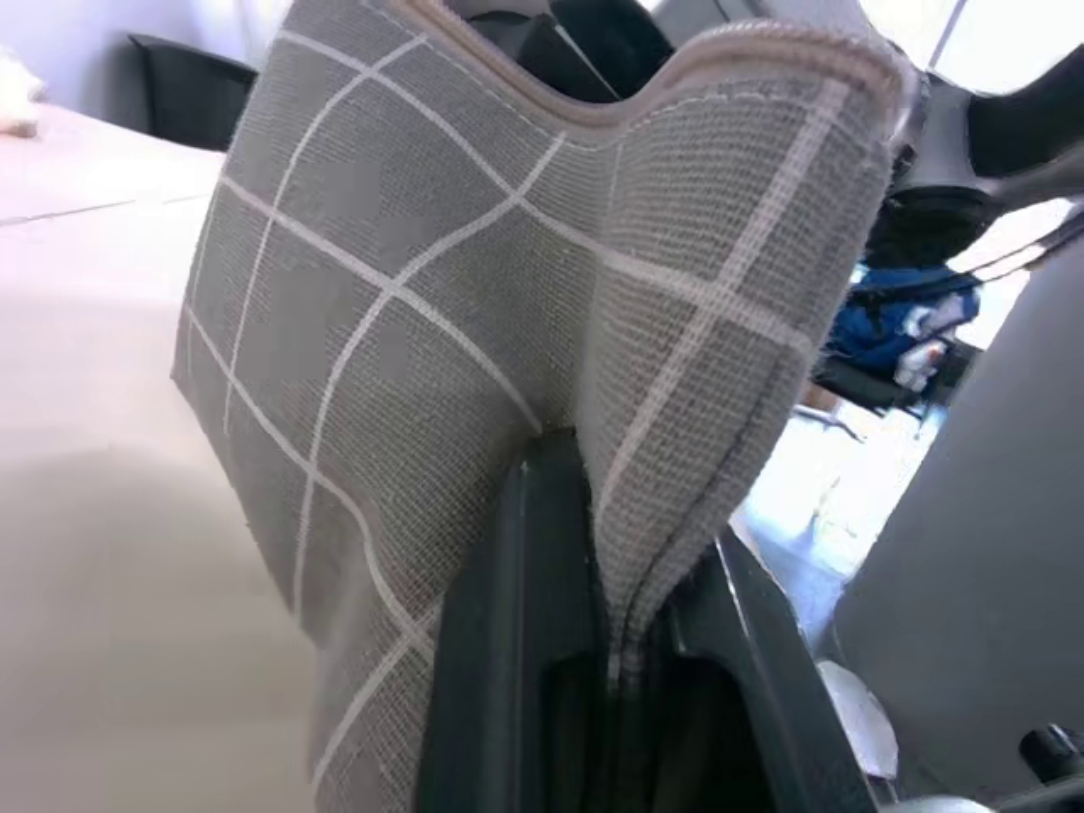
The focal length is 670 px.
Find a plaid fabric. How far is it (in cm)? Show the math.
Pixel: (442, 271)
Opposite edges: (313, 783), (574, 125)
Size in pixels = sqrt((574 - 313)^2 + (783 - 125)^2) = 708 px
True size ≈ 10.1 cm
Depth = focal length * true size / size in pixels = 670 * 10.1 / 708 = 9.6 cm
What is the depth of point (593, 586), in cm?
5.9
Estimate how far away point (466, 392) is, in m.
0.093
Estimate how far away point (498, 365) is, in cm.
9.4
